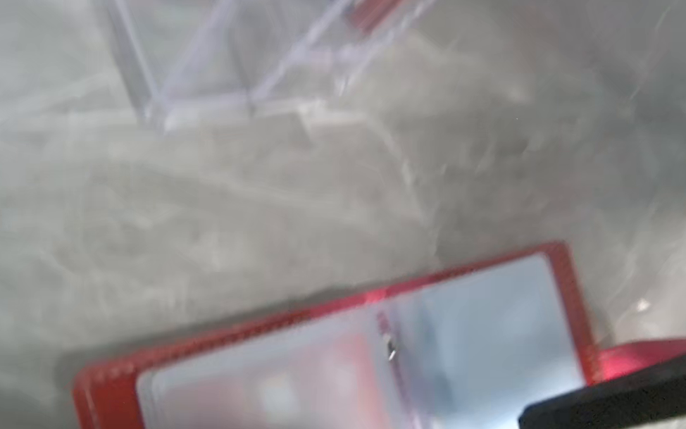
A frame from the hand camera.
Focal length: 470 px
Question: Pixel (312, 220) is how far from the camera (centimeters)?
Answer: 14.8 cm

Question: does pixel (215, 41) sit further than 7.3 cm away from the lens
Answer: Yes

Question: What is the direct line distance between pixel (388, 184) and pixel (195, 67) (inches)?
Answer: 2.6 in

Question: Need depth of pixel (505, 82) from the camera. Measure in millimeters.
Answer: 195 mm

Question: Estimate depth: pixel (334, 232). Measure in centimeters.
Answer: 14.9 cm

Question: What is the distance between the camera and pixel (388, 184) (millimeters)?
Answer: 161 mm

